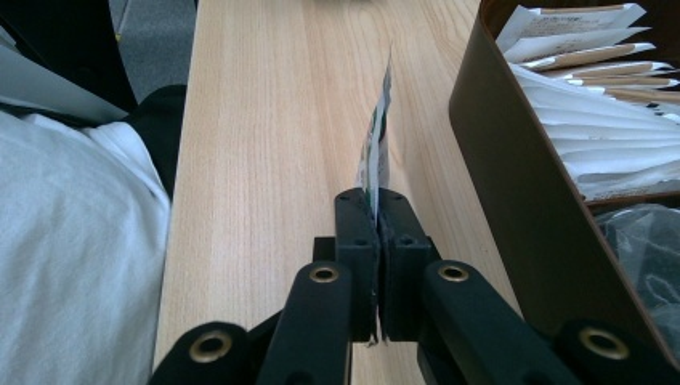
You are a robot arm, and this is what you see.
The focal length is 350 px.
For this image, determine the depth of point (501, 87).
Options: 26.2 cm | 14.7 cm | 8.2 cm
14.7 cm
Distance from point (650, 271) to point (446, 368)?
Options: 2.6 cm | 5.8 cm | 8.7 cm | 3.9 cm
8.7 cm
Let me know the depth of point (308, 154).
Options: 20.0 cm | 35.9 cm | 6.2 cm | 11.2 cm
20.0 cm
How far off is point (501, 87) from point (308, 154)?
Options: 6.8 cm | 24.5 cm | 10.4 cm | 15.9 cm
10.4 cm
What's the range from the camera to point (122, 40)?
Options: 119.1 cm | 168.0 cm
119.1 cm
dist point (515, 226) to point (95, 45)?
Options: 40.9 cm | 64.3 cm
40.9 cm
Quick one: depth of point (650, 271)?
Options: 10.8 cm | 45.8 cm | 94.3 cm | 22.3 cm
10.8 cm
